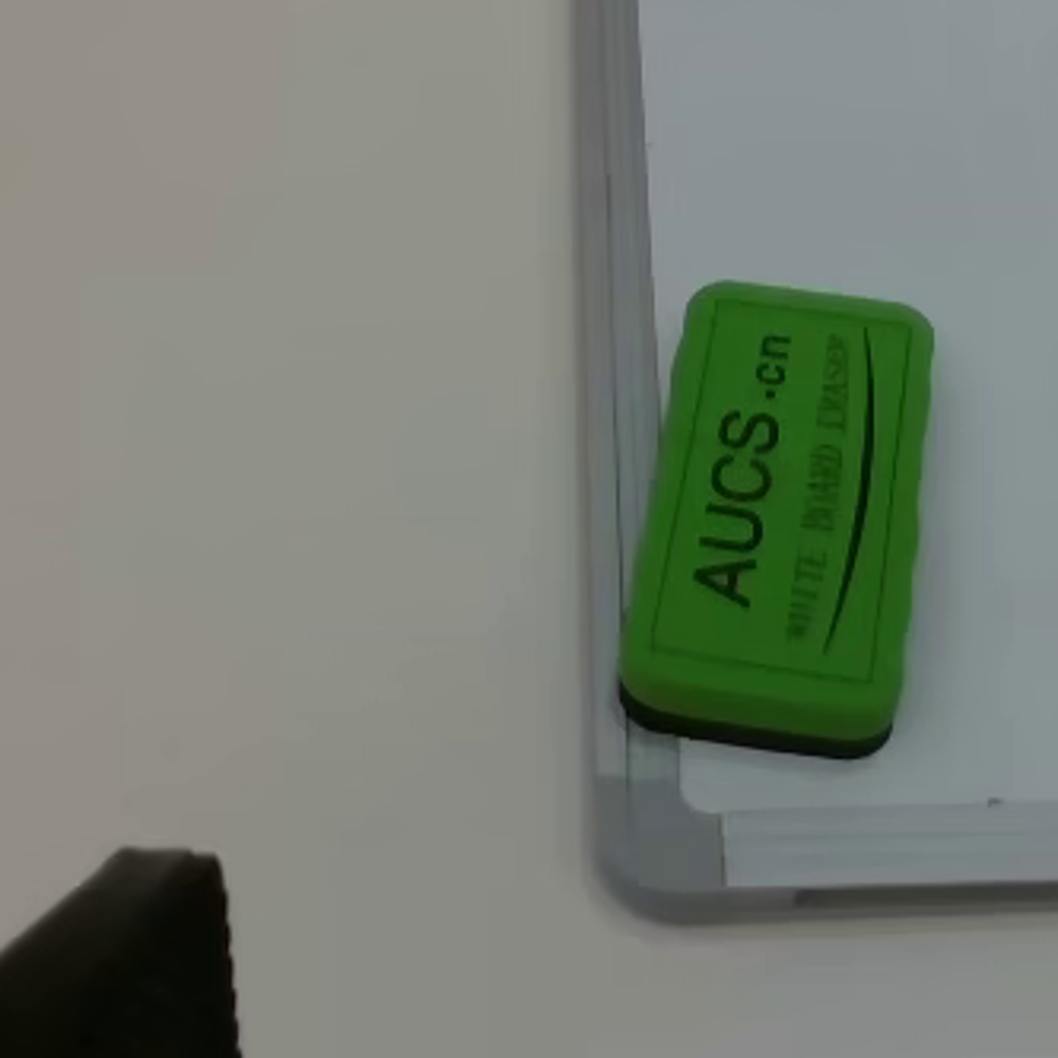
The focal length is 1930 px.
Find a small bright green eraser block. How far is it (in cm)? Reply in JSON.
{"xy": [764, 633], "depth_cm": 39.0}
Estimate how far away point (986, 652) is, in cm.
41.6
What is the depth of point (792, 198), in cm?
49.2
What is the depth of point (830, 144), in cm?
50.4
